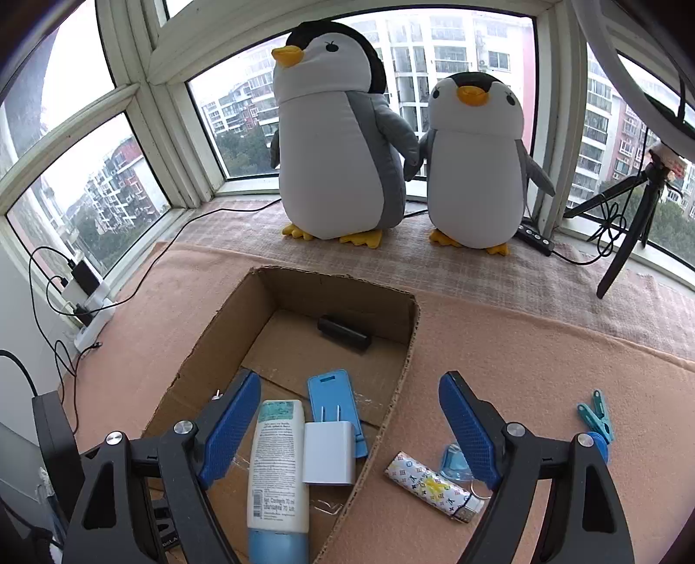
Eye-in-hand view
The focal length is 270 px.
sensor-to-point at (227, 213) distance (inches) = 19.7
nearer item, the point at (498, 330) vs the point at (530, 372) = point at (530, 372)
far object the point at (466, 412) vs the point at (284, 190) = point at (284, 190)
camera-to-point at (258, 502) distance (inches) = 5.6
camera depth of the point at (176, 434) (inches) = 2.5
